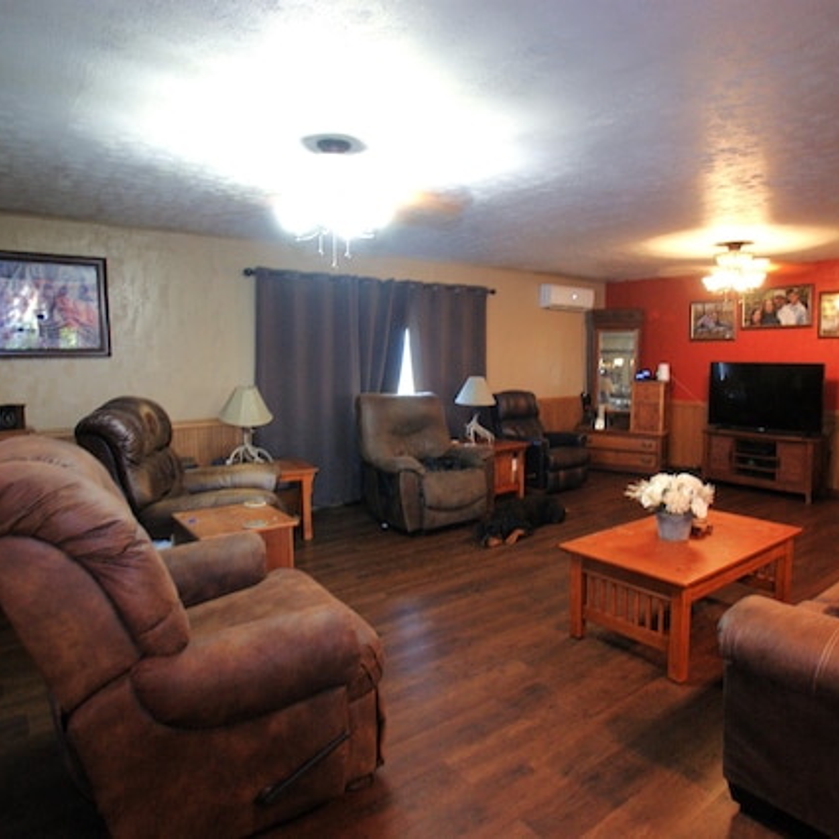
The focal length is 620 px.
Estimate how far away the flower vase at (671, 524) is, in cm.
306.4
